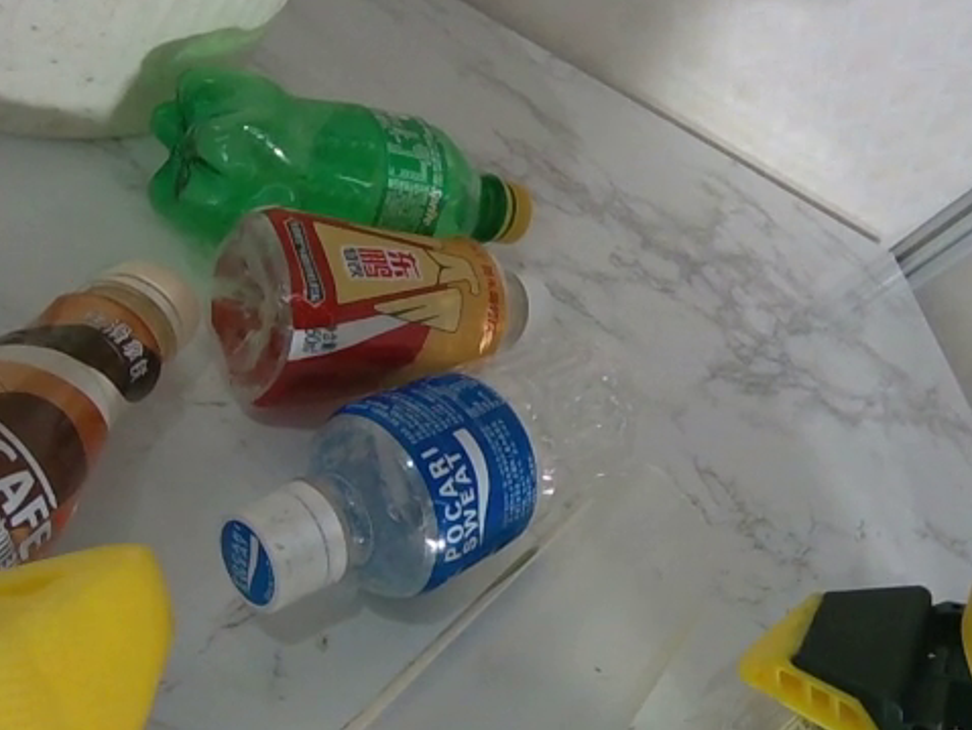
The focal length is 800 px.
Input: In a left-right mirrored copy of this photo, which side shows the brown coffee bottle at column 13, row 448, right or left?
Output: right
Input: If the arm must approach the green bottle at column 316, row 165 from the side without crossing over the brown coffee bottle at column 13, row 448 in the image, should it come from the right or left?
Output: right
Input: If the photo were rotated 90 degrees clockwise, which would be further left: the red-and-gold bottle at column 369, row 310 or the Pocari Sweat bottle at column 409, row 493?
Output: the Pocari Sweat bottle
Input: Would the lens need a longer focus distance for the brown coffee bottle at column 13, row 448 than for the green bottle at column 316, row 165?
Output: no
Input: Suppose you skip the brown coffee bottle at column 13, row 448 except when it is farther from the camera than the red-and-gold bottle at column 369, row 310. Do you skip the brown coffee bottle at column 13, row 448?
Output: yes
